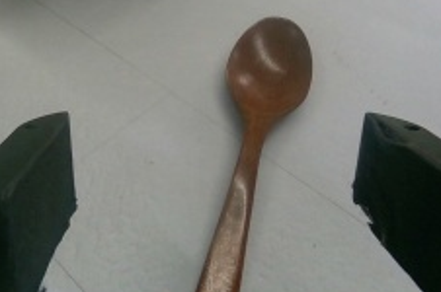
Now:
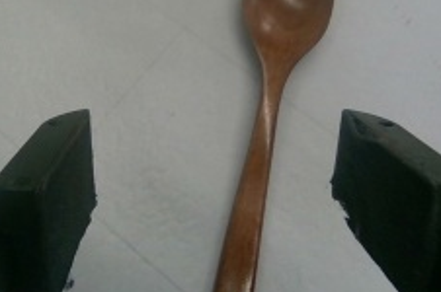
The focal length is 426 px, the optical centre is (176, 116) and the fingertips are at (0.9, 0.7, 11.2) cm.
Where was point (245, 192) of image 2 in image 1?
[223, 235]
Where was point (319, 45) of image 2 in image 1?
[299, 111]
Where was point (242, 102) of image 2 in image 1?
[223, 157]
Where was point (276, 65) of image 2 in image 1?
[257, 119]
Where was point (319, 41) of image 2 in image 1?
[299, 106]
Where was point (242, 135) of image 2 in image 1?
[221, 186]
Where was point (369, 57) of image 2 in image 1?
[350, 128]
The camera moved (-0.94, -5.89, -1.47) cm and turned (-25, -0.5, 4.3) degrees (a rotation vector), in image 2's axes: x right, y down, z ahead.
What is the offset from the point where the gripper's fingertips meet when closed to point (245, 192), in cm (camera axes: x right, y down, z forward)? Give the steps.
In image 1: (223, 235)
Lens distortion: small
With the camera's turn undone = (223, 235) rotated by (25, 0.5, -4.3) degrees = (227, 42)
Shift in y = 42 - 192 = -150 px
Pixels from centre = 42 - 116 = -74 px
Depth = (focal length · move down - pixels from centre · move ahead) / shift = (426 · (-5.89) - (-74) · (-1.47)) / (-150) = (-2509.14 - 108.78) / (-150) = -2617.92 / (-150) = 17.5 cm
Right of the camera = (x - centre x) · depth / focal length = (245 - 176) · 17.5 / 426 = 2.8 cm
Down from the camera = (y - centre y) · depth / focal length = (192 - 116) · 17.5 / 426 = 3.1 cm
Offset = (right, down, depth) - fingertips = (2.8, 3.1, 17.5) - (0.9, 0.7, 11.2) = (1.9, 2.4, 6.3) cm
If I closed now, would that point be between the fingertips? no
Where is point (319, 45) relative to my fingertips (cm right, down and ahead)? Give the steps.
In image 1: (299, 111)
Lens distortion: small
With the camera's turn undone = (299, 111) rotated by (25, 0.5, -4.3) degrees = (309, -100)
Shift in y = -100 - 45 = -145 px
Pixels from centre = -100 - 116 = -216 px
Depth = (focal length · move down - pixels from centre · move ahead) / shift = (426 · (-5.89) - (-216) · (-1.47)) / (-145) = (-2509.14 - 317.52) / (-145) = -2826.66 / (-145) = 19.5 cm
Right of the camera = (x - centre x) · depth / focal length = (319 - 176) · 19.5 / 426 = 6.5 cm
Down from the camera = (y - centre y) · depth / focal length = (45 - 116) · 19.5 / 426 = -3.2 cm
Offset = (right, down, depth) - fingertips = (6.5, -3.2, 19.5) - (0.9, 0.7, 11.2) = (5.6, -3.9, 8.3) cm
If I closed now, would that point be between the fingertips? no
